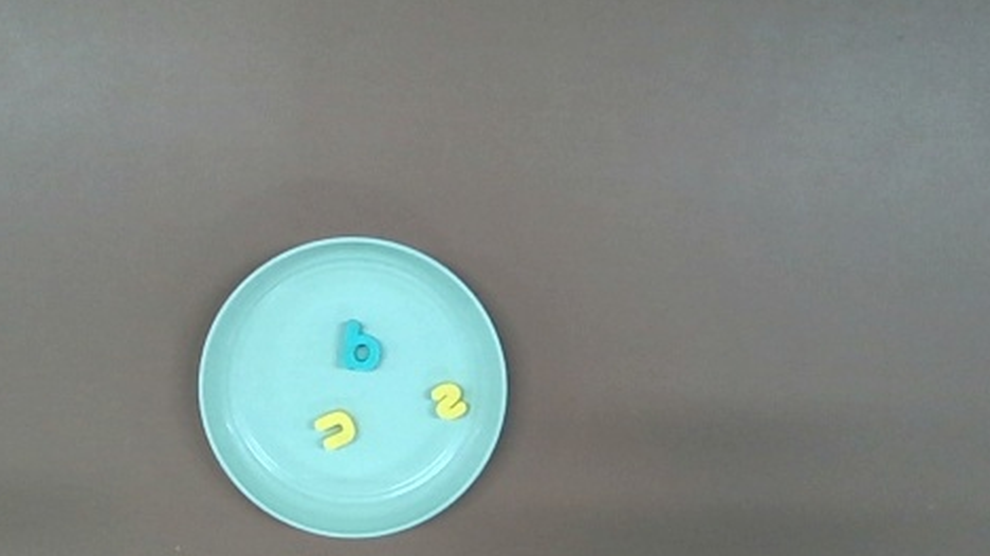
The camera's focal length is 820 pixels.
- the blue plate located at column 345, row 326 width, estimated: 7.8 inches.
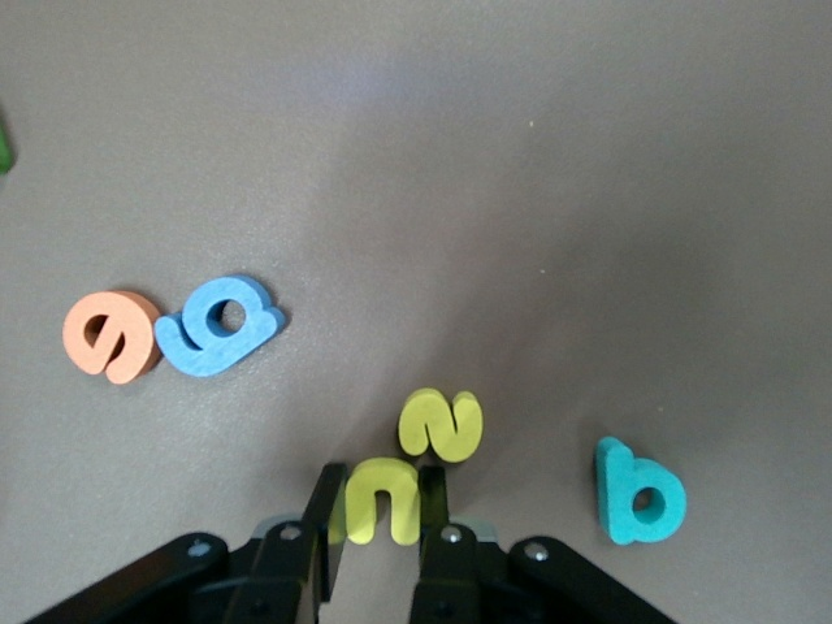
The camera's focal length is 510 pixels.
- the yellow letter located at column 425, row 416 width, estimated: 1.0 inches.
